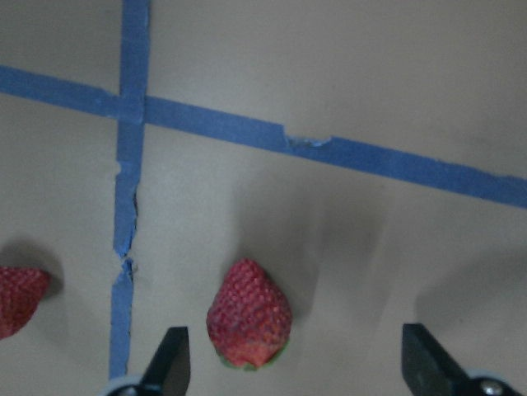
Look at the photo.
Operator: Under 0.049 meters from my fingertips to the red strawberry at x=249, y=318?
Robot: yes
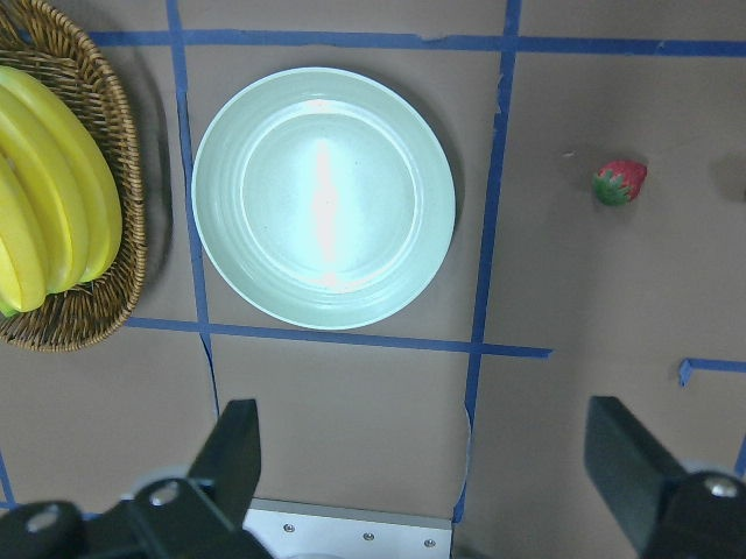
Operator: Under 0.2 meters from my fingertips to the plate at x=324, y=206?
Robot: no
